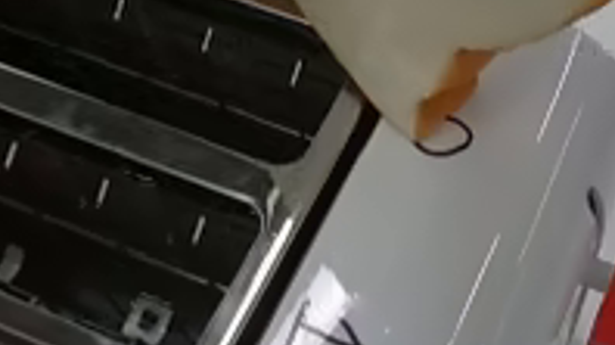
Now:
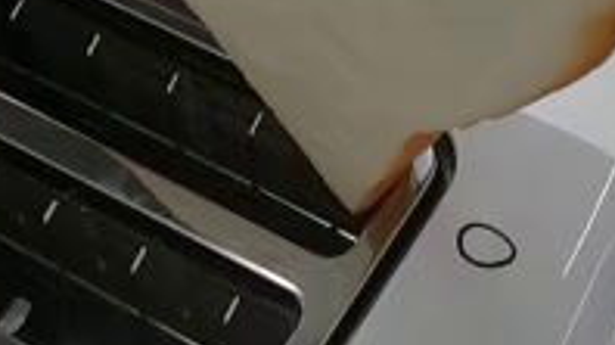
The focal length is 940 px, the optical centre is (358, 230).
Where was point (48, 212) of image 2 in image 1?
[9, 157]
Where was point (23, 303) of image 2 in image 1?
[15, 249]
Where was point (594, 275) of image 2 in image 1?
[558, 147]
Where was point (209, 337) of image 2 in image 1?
[190, 260]
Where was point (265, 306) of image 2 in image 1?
[232, 222]
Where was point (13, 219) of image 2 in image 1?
out of view
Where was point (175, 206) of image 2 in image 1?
[128, 134]
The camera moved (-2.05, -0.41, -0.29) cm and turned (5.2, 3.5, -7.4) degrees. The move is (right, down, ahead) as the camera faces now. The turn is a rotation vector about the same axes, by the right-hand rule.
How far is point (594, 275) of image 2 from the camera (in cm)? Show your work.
Same point in image 1: (558, 147)
Lens distortion: small
Without the rotation = (558, 147) rotated by (-5.2, -3.5, 7.4) degrees = (502, 255)
Disparity in x = 502 - 594 = -92 px
Pixels from centre = 502 - 358 = 144 px
Depth = (focal length * move right - pixels from centre * move ahead) / disparity = (940 * (-2.05) - 144 * (-0.29)) / (-92) = (-1927 - (-41.76)) / (-92) = -1885.24 / (-92) = 20.5 cm
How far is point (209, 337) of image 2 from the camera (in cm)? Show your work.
Same point in image 1: (190, 260)
Lens distortion: small
Without the rotation = (190, 260) rotated by (-5.2, -3.5, 7.4) degrees = (121, 320)
Disparity in x = 121 - 209 = -88 px
Pixels from centre = 121 - 358 = -237 px
Depth = (focal length * move right - pixels from centre * move ahead) / disparity = (940 * (-2.05) - (-237) * (-0.29)) / (-88) = (-1927 - 68.73) / (-88) = -1995.73 / (-88) = 22.7 cm
